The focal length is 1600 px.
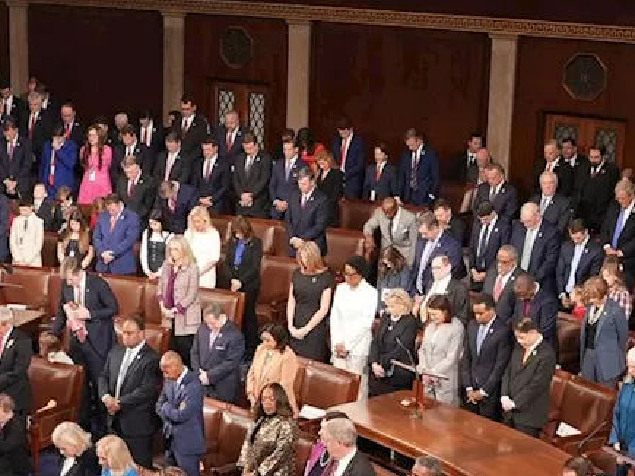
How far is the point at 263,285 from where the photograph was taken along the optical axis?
49.5ft

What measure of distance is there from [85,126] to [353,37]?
4.46 m

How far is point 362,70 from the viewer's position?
2066 centimetres

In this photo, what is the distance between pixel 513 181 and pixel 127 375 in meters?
8.76

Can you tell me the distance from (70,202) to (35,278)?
1.93 meters

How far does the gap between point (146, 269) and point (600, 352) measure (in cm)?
467

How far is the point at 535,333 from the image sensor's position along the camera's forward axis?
1156cm

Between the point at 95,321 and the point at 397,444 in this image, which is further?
the point at 95,321

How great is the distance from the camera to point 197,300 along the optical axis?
534 inches

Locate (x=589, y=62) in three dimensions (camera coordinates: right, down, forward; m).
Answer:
(3.06, -1.98, 18.87)

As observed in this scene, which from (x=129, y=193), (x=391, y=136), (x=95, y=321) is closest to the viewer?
(x=95, y=321)

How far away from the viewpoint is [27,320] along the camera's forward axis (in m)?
13.6

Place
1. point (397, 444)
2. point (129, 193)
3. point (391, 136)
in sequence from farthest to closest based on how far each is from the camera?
point (391, 136), point (129, 193), point (397, 444)

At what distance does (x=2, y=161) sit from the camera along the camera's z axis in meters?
19.2

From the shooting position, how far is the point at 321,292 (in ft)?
43.5

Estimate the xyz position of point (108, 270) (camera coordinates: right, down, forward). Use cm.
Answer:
(-204, 32, 1556)

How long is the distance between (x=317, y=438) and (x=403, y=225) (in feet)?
15.9

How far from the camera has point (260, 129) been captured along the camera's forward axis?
2163 centimetres

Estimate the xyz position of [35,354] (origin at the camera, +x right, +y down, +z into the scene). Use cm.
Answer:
(-244, 100, 1368)

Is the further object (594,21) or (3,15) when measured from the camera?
(3,15)

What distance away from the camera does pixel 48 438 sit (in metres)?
12.7

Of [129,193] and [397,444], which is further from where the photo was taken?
[129,193]

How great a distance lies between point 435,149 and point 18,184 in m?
5.24
